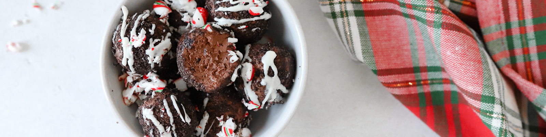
Straight-line distance, the chocolate truffle at (259, 78) to the peppermint truffle at (207, 59): 2.6 cm.
The peppermint truffle at (207, 59) measures 3.1 cm across.
Edge to edge, the chocolate truffle at (259, 78) spans 3.3 cm.
